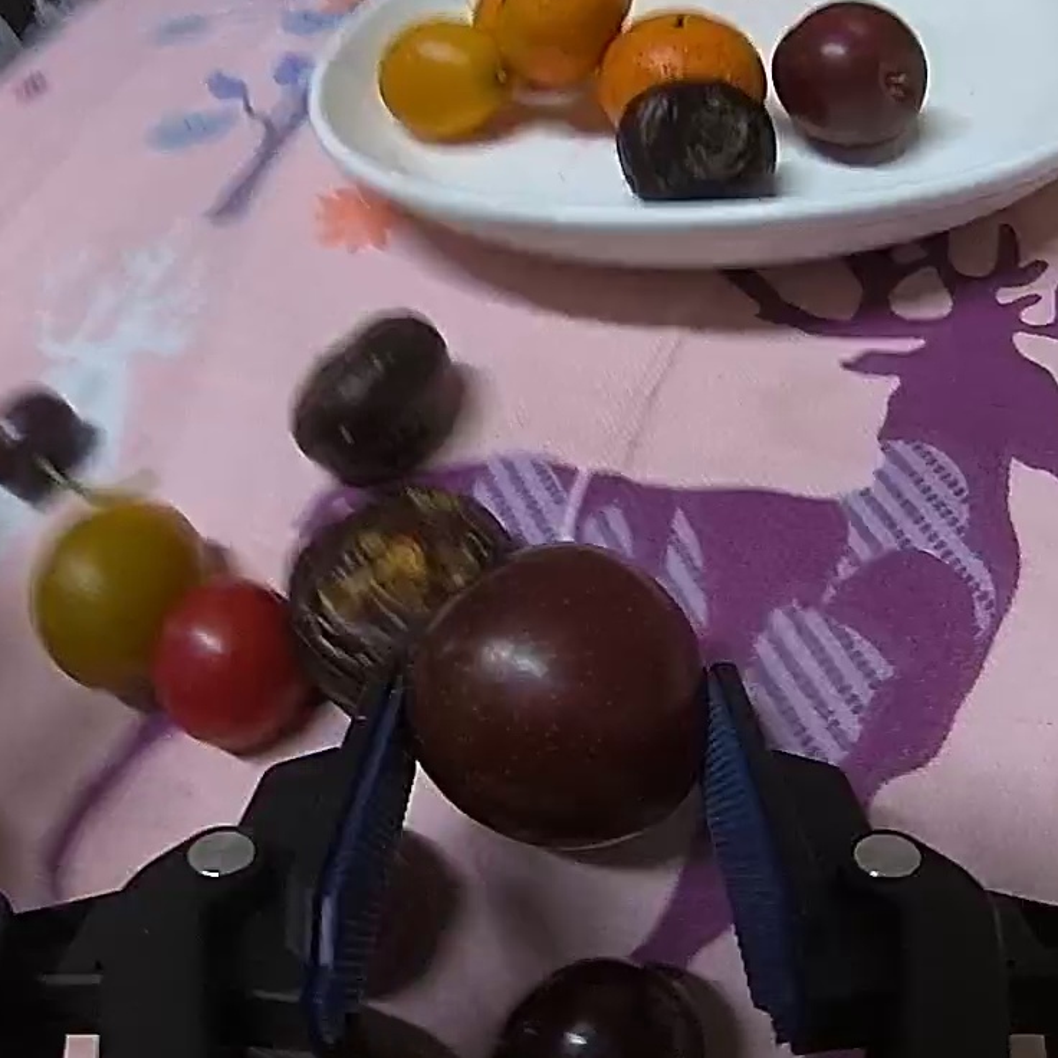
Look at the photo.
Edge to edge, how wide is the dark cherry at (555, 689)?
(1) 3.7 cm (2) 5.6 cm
(1) 3.7 cm
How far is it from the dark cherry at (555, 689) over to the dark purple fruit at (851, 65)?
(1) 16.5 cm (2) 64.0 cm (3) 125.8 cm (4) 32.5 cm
(1) 16.5 cm
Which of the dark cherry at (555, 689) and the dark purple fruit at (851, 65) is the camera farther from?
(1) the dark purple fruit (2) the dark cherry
(1) the dark purple fruit
